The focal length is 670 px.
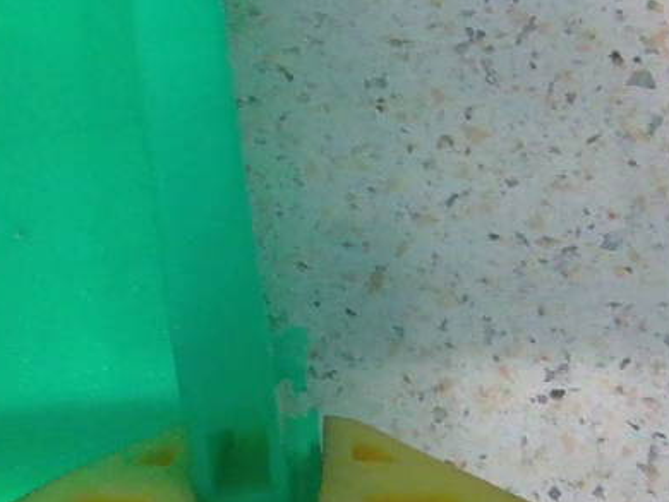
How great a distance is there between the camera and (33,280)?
13.9 cm

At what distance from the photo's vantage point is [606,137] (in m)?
0.149

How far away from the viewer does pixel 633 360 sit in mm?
148

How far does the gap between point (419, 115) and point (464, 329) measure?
47mm

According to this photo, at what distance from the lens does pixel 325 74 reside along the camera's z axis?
150mm

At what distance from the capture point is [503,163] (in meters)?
0.149

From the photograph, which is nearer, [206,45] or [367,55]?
[206,45]

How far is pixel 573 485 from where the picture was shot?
0.148 meters

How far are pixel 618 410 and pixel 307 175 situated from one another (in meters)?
0.081

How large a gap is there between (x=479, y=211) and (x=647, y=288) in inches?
1.48

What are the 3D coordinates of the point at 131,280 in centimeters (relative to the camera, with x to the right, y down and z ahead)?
(-4.3, 0.6, 13.9)

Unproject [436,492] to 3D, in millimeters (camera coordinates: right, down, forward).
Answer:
(11, 25, 74)

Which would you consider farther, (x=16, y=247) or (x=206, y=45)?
(x=16, y=247)

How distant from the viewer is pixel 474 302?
149 mm

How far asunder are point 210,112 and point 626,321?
11.3 centimetres

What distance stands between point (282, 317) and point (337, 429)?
0.062 metres

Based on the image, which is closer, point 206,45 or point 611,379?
point 206,45

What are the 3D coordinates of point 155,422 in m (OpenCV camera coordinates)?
(-0.037, 0.036, 0.139)

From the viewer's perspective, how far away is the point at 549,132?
149 millimetres

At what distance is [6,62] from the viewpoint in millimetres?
140

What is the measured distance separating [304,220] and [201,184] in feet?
0.267
